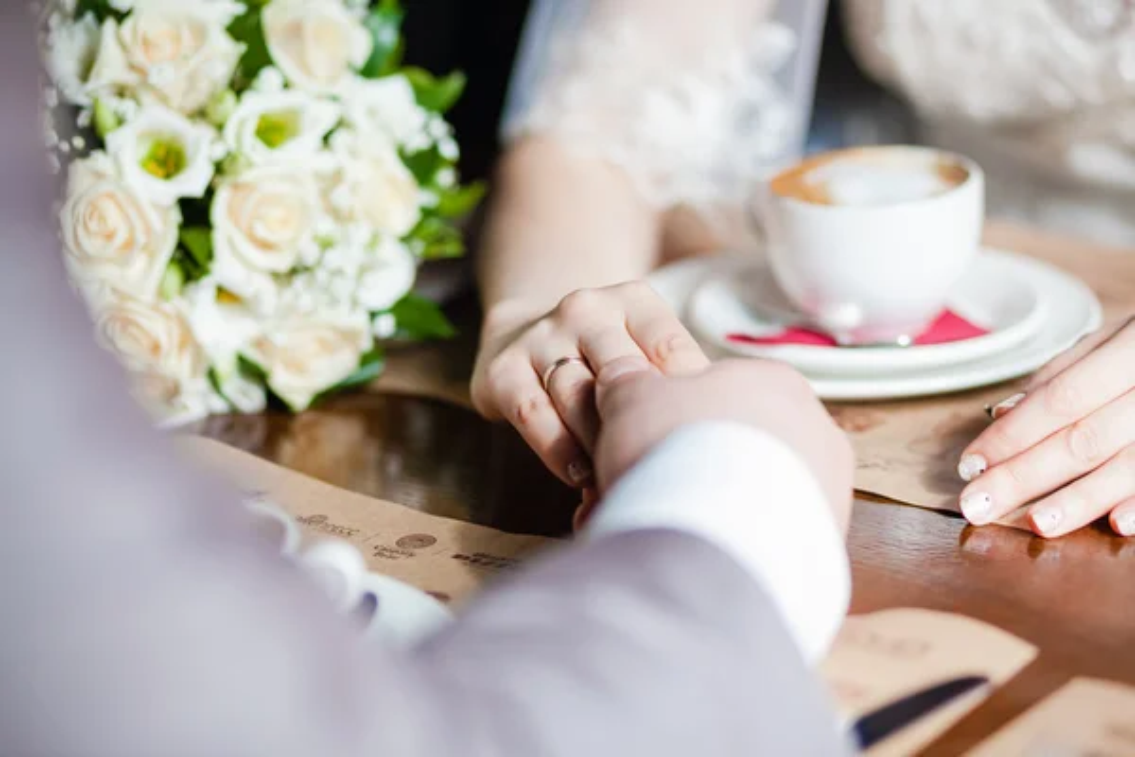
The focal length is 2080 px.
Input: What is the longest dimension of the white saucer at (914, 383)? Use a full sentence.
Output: Taking its longest dimension, the white saucer at (914, 383) measures about 7.3 in.
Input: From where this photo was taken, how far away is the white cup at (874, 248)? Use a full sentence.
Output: The distance between the lens and the white cup at (874, 248) is 35.7 in.
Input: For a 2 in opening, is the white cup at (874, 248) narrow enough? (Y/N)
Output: N.
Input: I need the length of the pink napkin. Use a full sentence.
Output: The length of the pink napkin is about 4.7 in.
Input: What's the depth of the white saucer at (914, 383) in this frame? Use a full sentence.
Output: From where the picture was taken, the white saucer at (914, 383) is about 34.8 in away.
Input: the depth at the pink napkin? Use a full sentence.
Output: From the lens, the pink napkin is about 37.1 in away.
